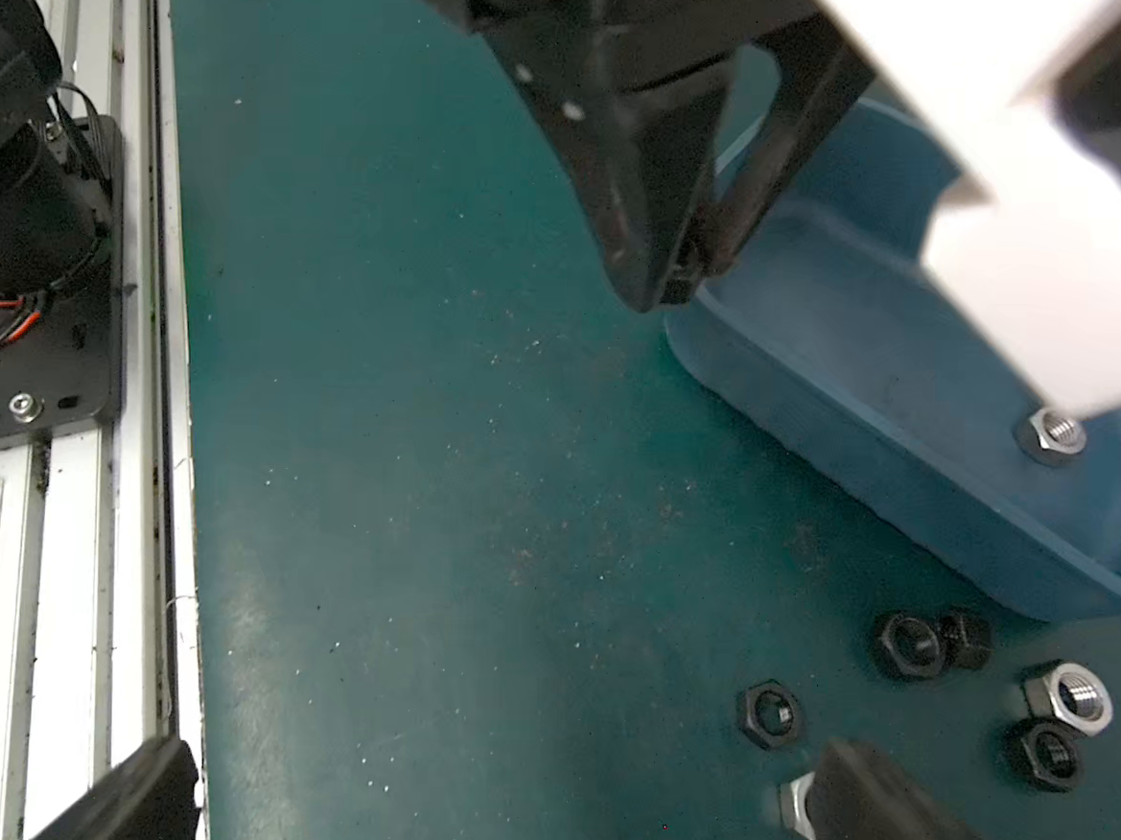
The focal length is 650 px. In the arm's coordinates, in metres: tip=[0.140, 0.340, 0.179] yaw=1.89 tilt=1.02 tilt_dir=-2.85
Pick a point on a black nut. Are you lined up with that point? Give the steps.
Black nut: pixel (906, 642)
Going straight down, the gripper lands at: (473, 819)
Error right in the picture ≈ 0.179 m
Error up in the picture ≈ 0.060 m
Picture right, in the arm's axes = (cos(yaw), sin(yaw)) = (cos(1.89), sin(1.89)) = (-0.314, 0.949)
Picture up, in the arm's axes = (-sin(yaw), cos(yaw)) = (-0.949, -0.314)
Move = error right × picture right + error up × picture up = 0.179 × (-0.314, 0.949) + 0.060 × (-0.949, -0.314) = (-0.113, 0.151) m
Target = tip + move = (0.140, 0.340) + (-0.113, 0.151) = (0.027, 0.491) m
Distance to move = √((-0.113)² + 0.151²) = 0.189 m
Lined up (within 0.02 m)? 0.189 ≥ 0.02, so no
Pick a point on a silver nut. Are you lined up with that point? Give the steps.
Silver nut: pixel (1065, 694)
Going straight down, the gripper lands at: (473, 819)
Error right in the picture ≈ 0.240 m
Error up in the picture ≈ 0.042 m
Picture right, in the arm's axes = (cos(yaw), sin(yaw)) = (cos(1.89), sin(1.89)) = (-0.314, 0.949)
Picture up, in the arm's axes = (-sin(yaw), cos(yaw)) = (-0.949, -0.314)
Move = error right × picture right + error up × picture up = 0.240 × (-0.314, 0.949) + 0.042 × (-0.949, -0.314) = (-0.115, 0.215) m
Target = tip + move = (0.140, 0.340) + (-0.115, 0.215) = (0.025, 0.555) m
Distance to move = √((-0.115)² + 0.215²) = 0.244 m
Lined up (within 0.02 m)? 0.244 ≥ 0.02, so no
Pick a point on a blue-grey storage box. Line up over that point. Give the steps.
Blue-grey storage box: pixel (823, 338)
Going straight down, the gripper lands at: (473, 819)
Error right in the picture ≈ 0.183 m
Error up in the picture ≈ 0.208 m
Picture right, in the arm's axes = (cos(yaw), sin(yaw)) = (cos(1.89), sin(1.89)) = (-0.314, 0.949)
Picture up, in the arm's axes = (-sin(yaw), cos(yaw)) = (-0.949, -0.314)
Move = error right × picture right + error up × picture up = 0.183 × (-0.314, 0.949) + 0.208 × (-0.949, -0.314) = (-0.255, 0.108) m
Target = tip + move = (0.140, 0.340) + (-0.255, 0.108) = (-0.115, 0.448) m
Distance to move = √((-0.255)² + 0.108²) = 0.277 m
Lined up before moving (within 0.02 m)? 0.277 ≥ 0.02, so no
